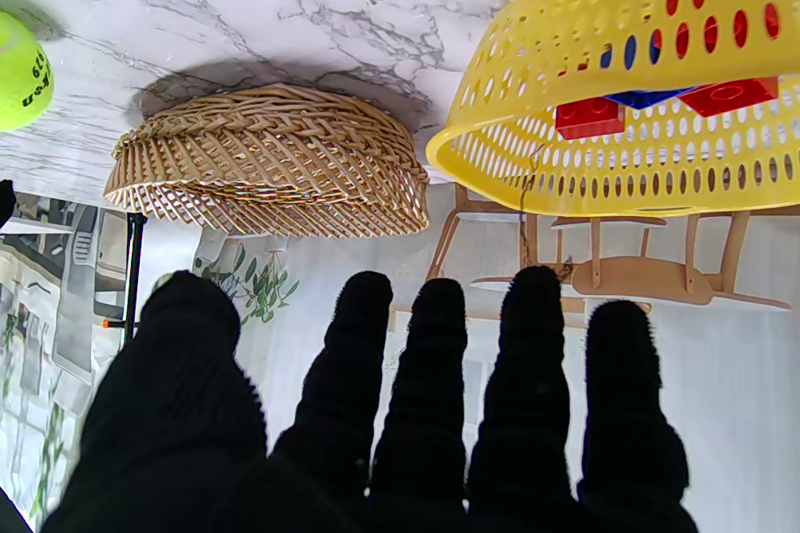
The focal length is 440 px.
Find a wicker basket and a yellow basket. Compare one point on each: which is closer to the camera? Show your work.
Wicker basket: pixel (276, 158), depth ~ 26.8 cm
Yellow basket: pixel (790, 150), depth ~ 21.5 cm
Comparison: 21.5 < 26.8
Closer to the camera: yellow basket
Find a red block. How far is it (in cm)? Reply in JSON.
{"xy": [591, 118], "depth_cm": 23.0}
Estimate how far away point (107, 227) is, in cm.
143.7
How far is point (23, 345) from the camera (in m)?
1.900
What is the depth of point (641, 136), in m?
0.261
